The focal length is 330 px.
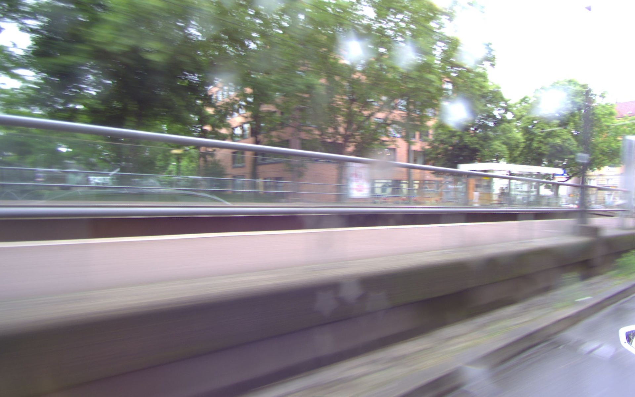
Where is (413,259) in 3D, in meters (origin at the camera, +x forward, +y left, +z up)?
(3.47, -1.00, -0.60)

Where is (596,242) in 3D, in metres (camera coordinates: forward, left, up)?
(6.05, -5.15, -0.75)

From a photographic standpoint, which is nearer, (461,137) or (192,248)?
(192,248)

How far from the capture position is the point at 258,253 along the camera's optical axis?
11.4 feet

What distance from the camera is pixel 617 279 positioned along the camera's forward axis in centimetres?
596

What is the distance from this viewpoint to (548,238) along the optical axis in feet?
17.8

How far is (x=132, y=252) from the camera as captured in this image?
10.9 feet

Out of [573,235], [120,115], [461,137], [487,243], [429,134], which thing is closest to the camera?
[487,243]

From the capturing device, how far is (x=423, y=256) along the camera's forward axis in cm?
360

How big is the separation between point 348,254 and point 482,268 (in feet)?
5.16

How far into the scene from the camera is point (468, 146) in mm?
31094

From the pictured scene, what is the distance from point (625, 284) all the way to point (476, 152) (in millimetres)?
26484

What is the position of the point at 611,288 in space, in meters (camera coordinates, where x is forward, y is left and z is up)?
(5.33, -4.76, -1.38)

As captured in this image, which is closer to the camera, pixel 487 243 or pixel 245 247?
pixel 245 247

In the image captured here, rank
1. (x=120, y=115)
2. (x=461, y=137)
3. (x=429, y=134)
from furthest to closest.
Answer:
(x=429, y=134) > (x=461, y=137) > (x=120, y=115)

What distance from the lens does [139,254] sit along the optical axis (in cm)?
323

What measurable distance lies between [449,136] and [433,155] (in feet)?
14.9

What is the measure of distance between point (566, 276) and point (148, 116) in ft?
52.0

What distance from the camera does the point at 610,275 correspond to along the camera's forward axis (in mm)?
6050

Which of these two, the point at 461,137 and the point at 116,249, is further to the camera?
the point at 461,137

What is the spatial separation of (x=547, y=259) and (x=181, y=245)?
16.3 ft

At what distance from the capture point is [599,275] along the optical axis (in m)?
6.17

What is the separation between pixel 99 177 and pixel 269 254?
1.96m
